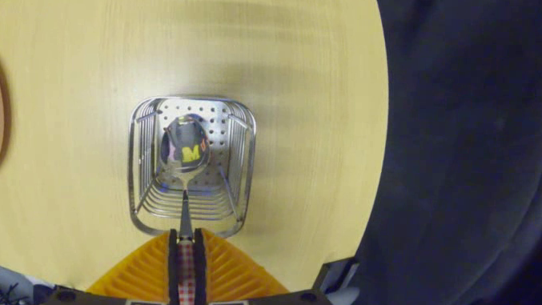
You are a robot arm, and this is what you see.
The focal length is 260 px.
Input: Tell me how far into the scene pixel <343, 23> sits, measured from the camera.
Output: Approximately 10.2 inches.
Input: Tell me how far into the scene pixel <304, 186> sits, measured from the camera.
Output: Approximately 11.0 inches.
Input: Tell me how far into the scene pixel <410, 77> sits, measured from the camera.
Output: Approximately 21.1 inches.
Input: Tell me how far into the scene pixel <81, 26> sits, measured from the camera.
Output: Approximately 7.0 inches.
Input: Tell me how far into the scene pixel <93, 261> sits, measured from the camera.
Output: Approximately 9.3 inches.
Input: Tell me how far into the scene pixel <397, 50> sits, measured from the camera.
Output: Approximately 20.4 inches.
